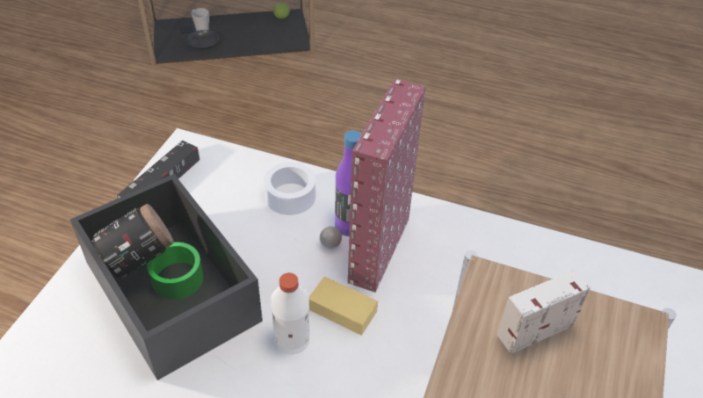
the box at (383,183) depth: 3.5 ft
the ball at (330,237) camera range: 4.3 ft
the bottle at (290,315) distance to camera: 3.6 ft
